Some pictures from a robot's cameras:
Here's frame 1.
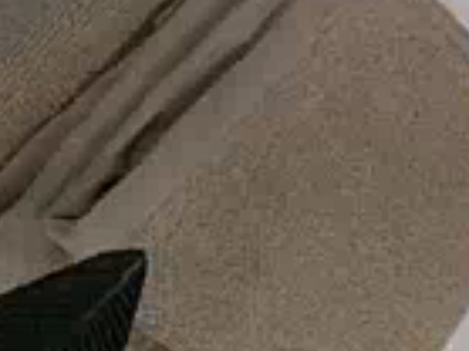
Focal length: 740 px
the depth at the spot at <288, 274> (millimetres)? Roughly 280 mm.
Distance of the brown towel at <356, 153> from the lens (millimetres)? Roughly 285 mm.
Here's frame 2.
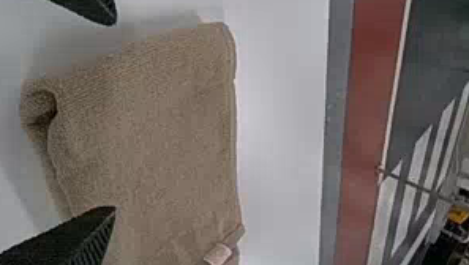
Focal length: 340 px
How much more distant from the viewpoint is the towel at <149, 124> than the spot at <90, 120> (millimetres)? Roughly 40 mm.
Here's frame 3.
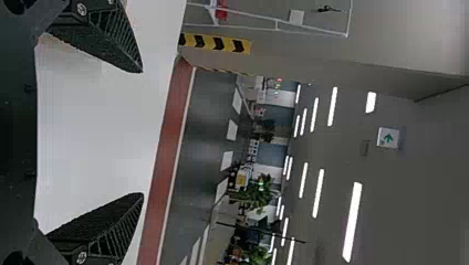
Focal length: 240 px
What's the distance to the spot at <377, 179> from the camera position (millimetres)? Roughly 3375 mm.
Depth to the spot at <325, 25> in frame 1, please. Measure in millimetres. Roughly 271 mm.
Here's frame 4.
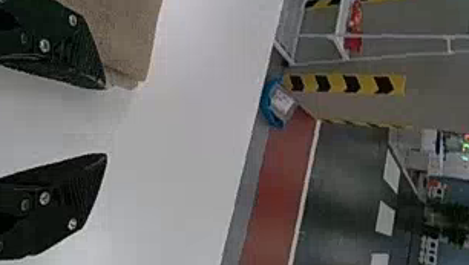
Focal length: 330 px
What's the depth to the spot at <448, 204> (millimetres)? Roughly 11977 mm.
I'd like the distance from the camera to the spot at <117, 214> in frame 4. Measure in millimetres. Roughly 361 mm.
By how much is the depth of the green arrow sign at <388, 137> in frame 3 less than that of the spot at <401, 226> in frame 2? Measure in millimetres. 2096 mm.
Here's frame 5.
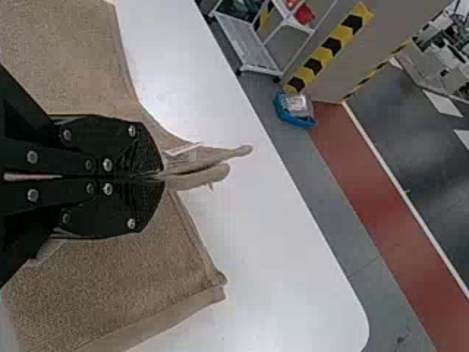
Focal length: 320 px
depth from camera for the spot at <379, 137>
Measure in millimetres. Roughly 3091 mm.
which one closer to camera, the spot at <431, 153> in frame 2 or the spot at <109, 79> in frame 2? The spot at <109, 79> in frame 2.
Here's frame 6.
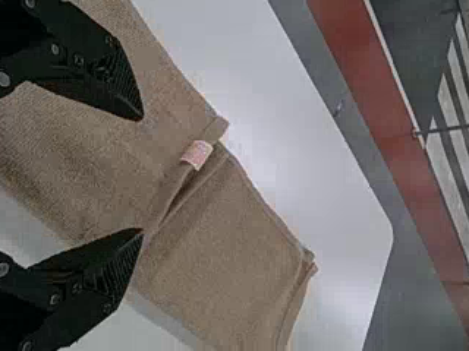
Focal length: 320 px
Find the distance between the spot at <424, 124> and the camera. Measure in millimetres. Roughly 3273 mm.
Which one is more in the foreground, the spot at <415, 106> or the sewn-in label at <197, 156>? The sewn-in label at <197, 156>.
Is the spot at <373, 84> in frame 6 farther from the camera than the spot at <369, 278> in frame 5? Yes.
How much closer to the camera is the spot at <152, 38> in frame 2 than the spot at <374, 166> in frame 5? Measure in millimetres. 2405 mm.
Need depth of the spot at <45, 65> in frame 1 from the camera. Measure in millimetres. Roughly 258 mm.
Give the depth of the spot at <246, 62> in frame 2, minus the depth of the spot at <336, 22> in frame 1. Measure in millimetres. 96 mm.
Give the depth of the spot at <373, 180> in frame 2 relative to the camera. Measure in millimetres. Roughly 3423 mm.
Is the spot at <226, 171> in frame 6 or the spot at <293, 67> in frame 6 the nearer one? The spot at <226, 171> in frame 6.
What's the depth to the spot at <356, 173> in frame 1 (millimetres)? Roughly 285 mm.
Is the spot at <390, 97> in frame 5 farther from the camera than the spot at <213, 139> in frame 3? No.
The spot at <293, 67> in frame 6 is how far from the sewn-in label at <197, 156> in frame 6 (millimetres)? Roughly 240 mm.
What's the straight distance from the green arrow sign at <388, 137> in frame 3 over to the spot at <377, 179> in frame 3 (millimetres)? Roughly 809 mm.
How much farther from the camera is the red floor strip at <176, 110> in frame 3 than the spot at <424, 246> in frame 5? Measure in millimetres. 488 mm.
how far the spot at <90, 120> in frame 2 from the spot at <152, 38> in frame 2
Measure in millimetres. Roughly 75 mm.
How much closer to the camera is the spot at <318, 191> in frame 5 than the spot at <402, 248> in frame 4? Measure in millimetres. 6507 mm.
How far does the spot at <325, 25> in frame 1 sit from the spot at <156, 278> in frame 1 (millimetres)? Roughly 106 mm.
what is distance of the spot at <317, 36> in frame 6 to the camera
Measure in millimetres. Roughly 2015 mm.
